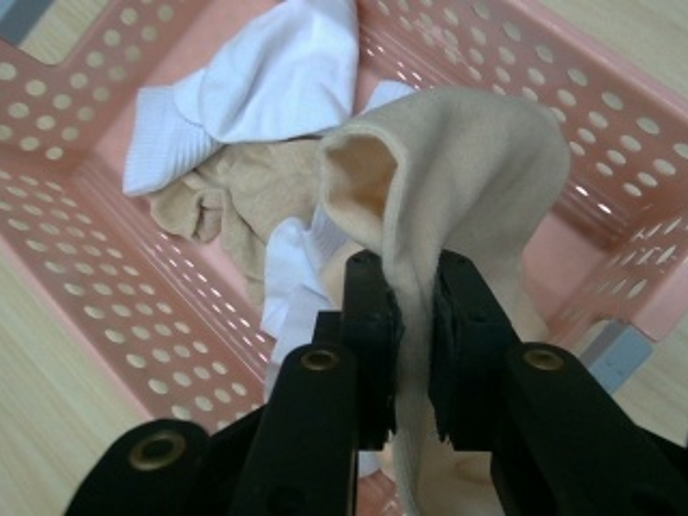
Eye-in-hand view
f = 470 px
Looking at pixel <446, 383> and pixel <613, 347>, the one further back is pixel <613, 347>.
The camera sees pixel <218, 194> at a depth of 252 mm.
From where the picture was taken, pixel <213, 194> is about 253 mm away.
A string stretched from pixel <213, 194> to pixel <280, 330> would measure 81 mm.
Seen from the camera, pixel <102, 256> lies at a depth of 251 mm.
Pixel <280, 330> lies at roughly 237 mm from the camera.
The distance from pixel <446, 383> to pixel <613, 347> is 91 mm.
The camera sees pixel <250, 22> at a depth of 257 mm.
